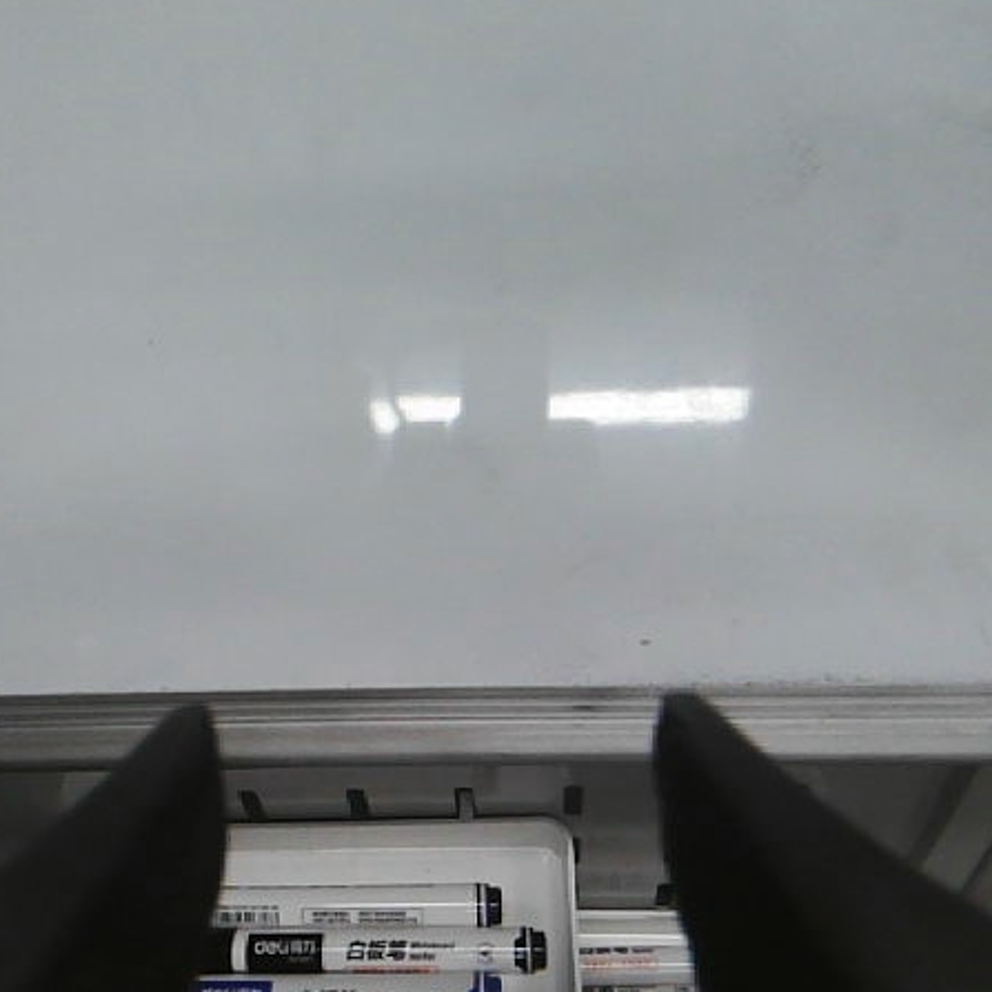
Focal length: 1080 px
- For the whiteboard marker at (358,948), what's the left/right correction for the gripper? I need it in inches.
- 1.1 in left
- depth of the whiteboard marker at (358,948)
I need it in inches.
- ~15.4 in
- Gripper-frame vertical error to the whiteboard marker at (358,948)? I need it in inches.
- 8.8 in down
